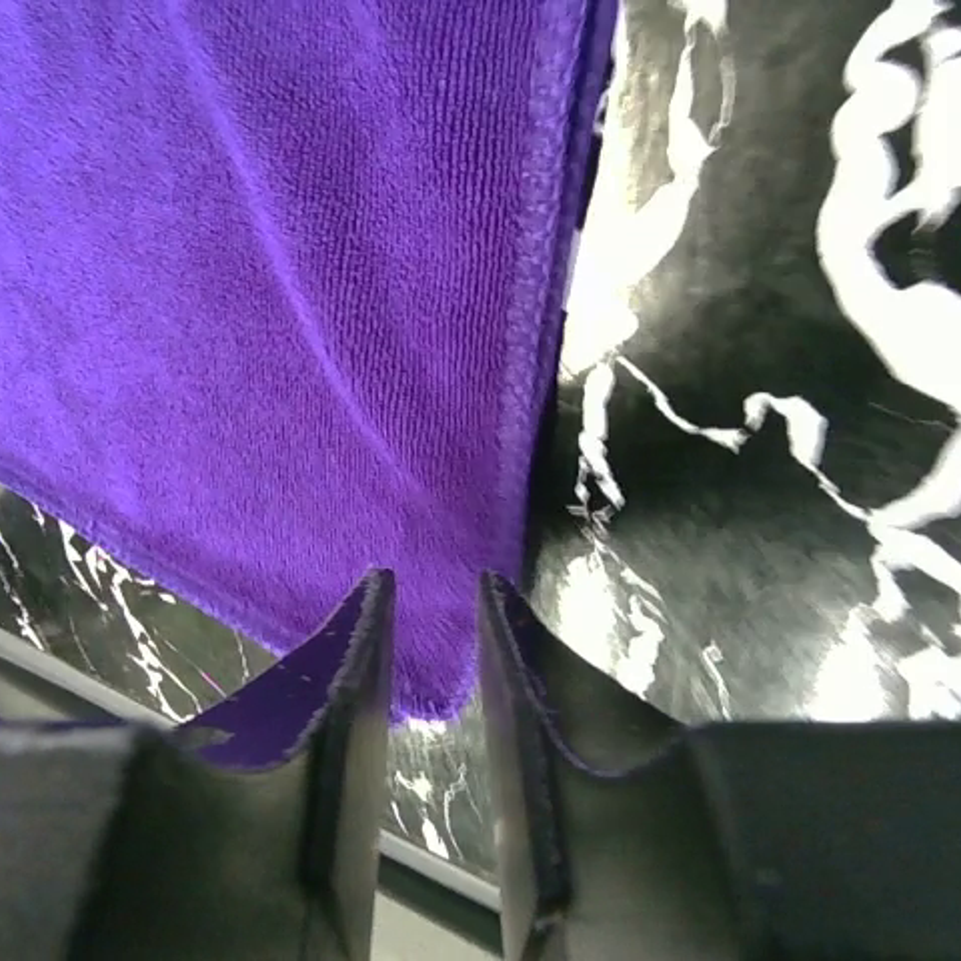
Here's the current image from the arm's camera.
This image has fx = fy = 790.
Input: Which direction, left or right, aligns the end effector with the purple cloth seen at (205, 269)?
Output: left
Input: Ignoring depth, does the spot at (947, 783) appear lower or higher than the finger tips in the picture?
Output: lower
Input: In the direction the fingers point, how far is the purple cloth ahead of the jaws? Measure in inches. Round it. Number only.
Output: 2
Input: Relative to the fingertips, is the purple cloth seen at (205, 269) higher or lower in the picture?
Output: higher
